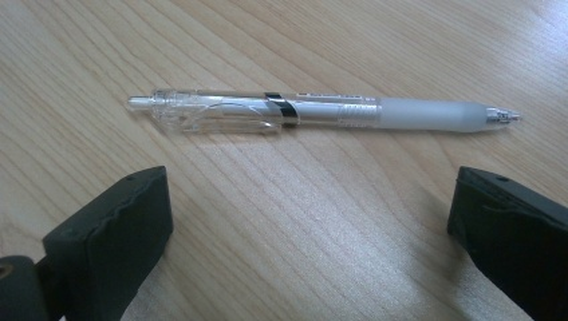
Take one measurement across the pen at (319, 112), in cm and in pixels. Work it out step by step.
Actual span ≈ 14.9 cm
Edges: (130, 109), (518, 117)
Span in pixels = √((518 − 130)² + (117 − 109)²) = 388 px
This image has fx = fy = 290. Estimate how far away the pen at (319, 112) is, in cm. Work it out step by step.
Depth = focal length × actual span ÷ span in pixels = 290 × 14.9 ÷ 388 = 11.1 cm
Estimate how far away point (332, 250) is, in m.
0.094
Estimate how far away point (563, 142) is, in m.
0.111
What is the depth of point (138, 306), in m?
0.087
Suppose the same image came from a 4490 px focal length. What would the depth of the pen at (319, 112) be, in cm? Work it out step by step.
Depth = focal length × actual span ÷ span in pixels = 4490 × 14.9 ÷ 388 = 172.4 cm
